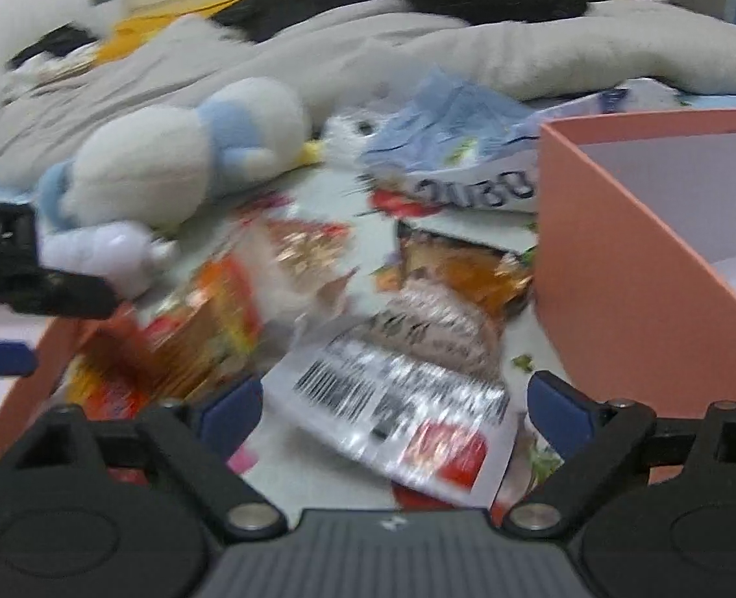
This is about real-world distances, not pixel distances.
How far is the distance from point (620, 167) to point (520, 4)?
1.700 feet

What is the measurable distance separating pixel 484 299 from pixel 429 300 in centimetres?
4.4

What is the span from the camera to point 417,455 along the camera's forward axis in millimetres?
204

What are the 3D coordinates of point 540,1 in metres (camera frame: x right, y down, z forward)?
(0.258, -0.447, 0.593)

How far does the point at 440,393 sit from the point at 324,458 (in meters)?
0.065

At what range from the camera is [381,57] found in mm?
433

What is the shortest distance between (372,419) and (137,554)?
17.2 centimetres

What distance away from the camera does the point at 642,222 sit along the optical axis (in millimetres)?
144

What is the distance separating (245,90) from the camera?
0.401 m

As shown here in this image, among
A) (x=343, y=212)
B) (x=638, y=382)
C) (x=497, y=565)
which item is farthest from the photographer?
(x=343, y=212)

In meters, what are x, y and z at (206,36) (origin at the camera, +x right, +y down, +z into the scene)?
(-0.319, -0.498, 0.792)

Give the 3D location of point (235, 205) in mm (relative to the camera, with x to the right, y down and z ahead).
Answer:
(-122, -84, 425)

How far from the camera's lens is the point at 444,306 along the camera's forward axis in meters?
0.231

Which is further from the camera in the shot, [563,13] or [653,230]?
[563,13]

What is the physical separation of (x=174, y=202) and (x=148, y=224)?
1.09 inches

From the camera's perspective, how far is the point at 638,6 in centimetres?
76.3

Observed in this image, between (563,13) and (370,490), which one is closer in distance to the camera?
(370,490)

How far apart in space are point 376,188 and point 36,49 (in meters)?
1.819

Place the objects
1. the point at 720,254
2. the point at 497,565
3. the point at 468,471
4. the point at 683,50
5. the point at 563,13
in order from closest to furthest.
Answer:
1. the point at 497,565
2. the point at 468,471
3. the point at 720,254
4. the point at 683,50
5. the point at 563,13

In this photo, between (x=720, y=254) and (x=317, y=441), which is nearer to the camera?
(x=317, y=441)

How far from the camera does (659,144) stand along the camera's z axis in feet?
0.741

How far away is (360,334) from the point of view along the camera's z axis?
0.238 meters

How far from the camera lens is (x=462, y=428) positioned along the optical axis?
21.0 centimetres
